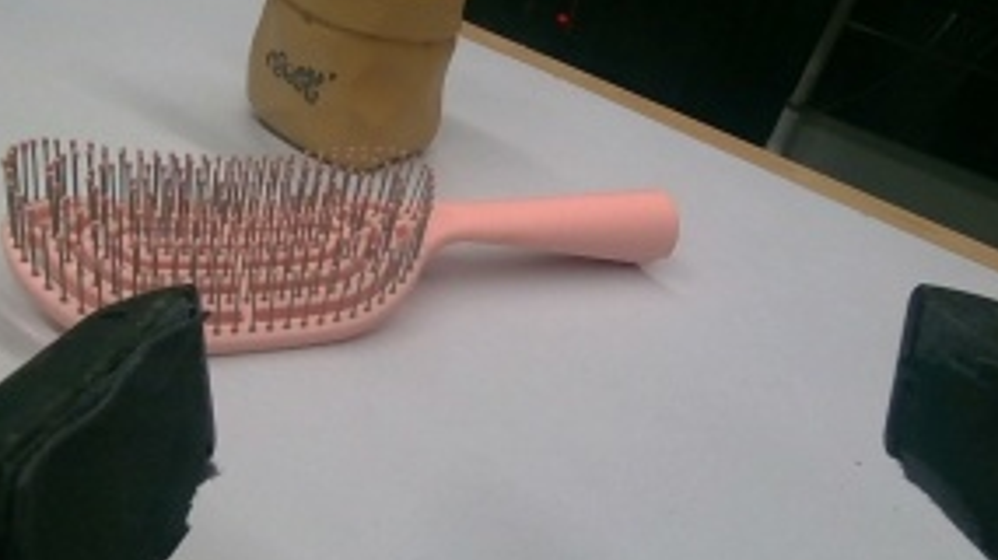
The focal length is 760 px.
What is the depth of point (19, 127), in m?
0.286
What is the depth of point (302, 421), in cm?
19.7
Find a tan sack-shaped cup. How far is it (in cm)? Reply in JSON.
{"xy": [358, 19], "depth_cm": 28.1}
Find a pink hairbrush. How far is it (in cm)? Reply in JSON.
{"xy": [302, 239], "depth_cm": 22.6}
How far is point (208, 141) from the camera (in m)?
0.310
